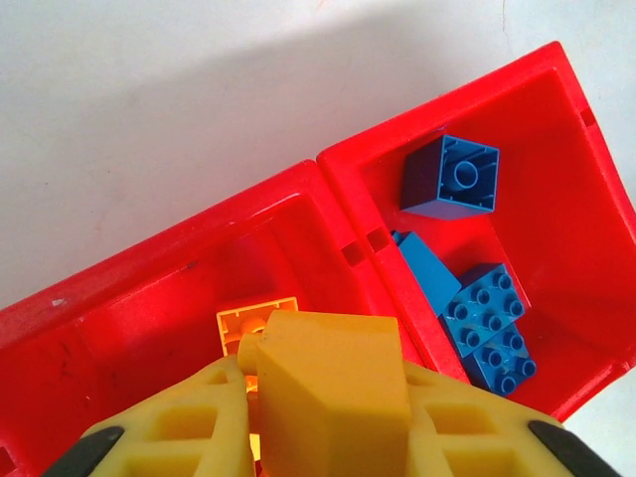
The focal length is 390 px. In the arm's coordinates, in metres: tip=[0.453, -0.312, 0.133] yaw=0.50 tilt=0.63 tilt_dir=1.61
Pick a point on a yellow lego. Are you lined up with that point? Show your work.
Yellow lego: at (334, 406)
Going straight down, the gripper lands at: (325, 383)
Offset right in the picture: about -0.008 m (measured in the arm's xy plane; from this camera angle, the point appears right of the landing spot)
Offset up in the picture: about 0.004 m
Picture right, in the arm's axes = (cos(yaw), sin(yaw)) = (cos(0.50), sin(0.50)) = (0.878, 0.479)
Picture up, in the arm's axes = (-sin(yaw), cos(yaw)) = (-0.479, 0.878)
Move = offset right * picture right + offset up * picture up = -0.008 * (0.878, 0.479) + 0.004 * (-0.479, 0.878) = (-0.009, 0.000) m
Goal = tip + move = (0.453, -0.312) + (-0.009, 0.000) = (0.444, -0.312) m
Distance to move = sqrt((-0.009)^2 + 0.000^2) = 0.009 m
Lined up (within 0.02 m)? 0.009 < 0.02, so yes
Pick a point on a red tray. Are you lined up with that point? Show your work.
Red tray: at (561, 226)
Going straight down, the gripper lands at: (325, 383)
Offset right in the picture: about 0.144 m
Offset up in the picture: about 0.051 m
Picture right, in the arm's axes = (cos(yaw), sin(yaw)) = (cos(0.50), sin(0.50)) = (0.878, 0.479)
Picture up, in the arm's axes = (-sin(yaw), cos(yaw)) = (-0.479, 0.878)
Move = offset right * picture right + offset up * picture up = 0.144 * (0.878, 0.479) + 0.051 * (-0.479, 0.878) = (0.102, 0.114) m
Goal = tip + move = (0.453, -0.312) + (0.102, 0.114) = (0.555, -0.198) m
Distance to move = sqrt(0.102^2 + 0.114^2) = 0.153 m
Lined up (within 0.02 m)? 0.153 >= 0.02, so no
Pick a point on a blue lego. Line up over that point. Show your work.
Blue lego: at (449, 183)
Going straight down, the gripper lands at: (325, 383)
Offset right in the picture: about 0.085 m
Offset up in the picture: about 0.071 m
Picture right, in the arm's axes = (cos(yaw), sin(yaw)) = (cos(0.50), sin(0.50)) = (0.878, 0.479)
Picture up, in the arm's axes = (-sin(yaw), cos(yaw)) = (-0.479, 0.878)
Move = offset right * picture right + offset up * picture up = 0.085 * (0.878, 0.479) + 0.071 * (-0.479, 0.878) = (0.041, 0.103) m
Goal = tip + move = (0.453, -0.312) + (0.041, 0.103) = (0.494, -0.209) m
Distance to move = sqrt(0.041^2 + 0.103^2) = 0.111 m
Lined up to begin with (within 0.02 m)? 0.111 >= 0.02, so no
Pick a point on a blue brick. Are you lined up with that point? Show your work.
Blue brick: at (487, 303)
Going straight down, the gripper lands at: (325, 383)
Offset right in the picture: about 0.116 m
Offset up in the picture: about 0.012 m
Picture right, in the arm's axes = (cos(yaw), sin(yaw)) = (cos(0.50), sin(0.50)) = (0.878, 0.479)
Picture up, in the arm's axes = (-sin(yaw), cos(yaw)) = (-0.479, 0.878)
Move = offset right * picture right + offset up * picture up = 0.116 * (0.878, 0.479) + 0.012 * (-0.479, 0.878) = (0.096, 0.066) m
Goal = tip + move = (0.453, -0.312) + (0.096, 0.066) = (0.549, -0.246) m
Distance to move = sqrt(0.096^2 + 0.066^2) = 0.116 m
Lined up (within 0.02 m)? 0.116 >= 0.02, so no
